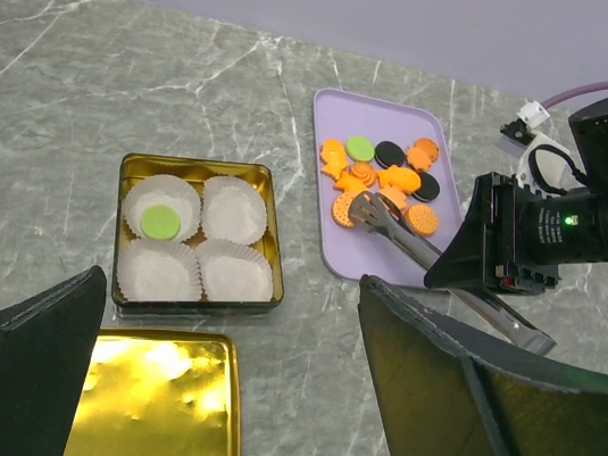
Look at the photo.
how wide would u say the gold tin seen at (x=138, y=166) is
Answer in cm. 17.7
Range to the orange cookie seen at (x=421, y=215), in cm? 60.9
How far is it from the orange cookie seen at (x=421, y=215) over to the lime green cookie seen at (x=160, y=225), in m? 0.354
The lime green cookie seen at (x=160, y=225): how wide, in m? 0.043
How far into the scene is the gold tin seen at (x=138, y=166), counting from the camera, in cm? 49.4
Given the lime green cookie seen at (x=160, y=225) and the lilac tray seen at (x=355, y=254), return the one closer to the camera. lime green cookie
